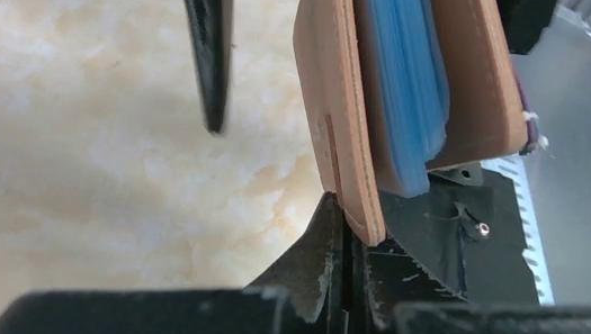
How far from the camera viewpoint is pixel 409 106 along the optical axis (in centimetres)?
8.8

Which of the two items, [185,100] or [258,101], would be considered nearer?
[185,100]

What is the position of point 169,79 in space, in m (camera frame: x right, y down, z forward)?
(-0.072, -0.051, 0.289)

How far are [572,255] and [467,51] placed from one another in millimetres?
291

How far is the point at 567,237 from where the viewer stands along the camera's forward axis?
0.325 m

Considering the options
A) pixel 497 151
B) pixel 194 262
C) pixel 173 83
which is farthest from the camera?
pixel 173 83

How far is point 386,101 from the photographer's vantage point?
0.088 m

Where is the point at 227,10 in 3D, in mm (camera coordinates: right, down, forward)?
(-18, -43, 133)

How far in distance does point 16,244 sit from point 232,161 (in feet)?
0.344

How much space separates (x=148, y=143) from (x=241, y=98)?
0.067 m

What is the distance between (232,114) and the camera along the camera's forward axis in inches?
11.43

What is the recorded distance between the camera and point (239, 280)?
0.232 meters

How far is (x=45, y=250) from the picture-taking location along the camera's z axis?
0.211 m

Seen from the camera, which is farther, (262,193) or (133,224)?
(262,193)

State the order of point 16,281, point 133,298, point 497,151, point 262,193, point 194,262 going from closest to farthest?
point 133,298, point 497,151, point 16,281, point 194,262, point 262,193

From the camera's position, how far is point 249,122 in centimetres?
29.2

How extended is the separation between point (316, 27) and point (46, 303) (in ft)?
0.277

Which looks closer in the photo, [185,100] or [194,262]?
[194,262]

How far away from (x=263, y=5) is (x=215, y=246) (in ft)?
0.677

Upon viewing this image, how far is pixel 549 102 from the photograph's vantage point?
0.434m

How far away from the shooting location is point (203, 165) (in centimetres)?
26.2

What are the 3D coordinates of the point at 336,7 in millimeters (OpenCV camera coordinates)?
(7, -29, 86)

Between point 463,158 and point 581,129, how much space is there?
0.403 metres
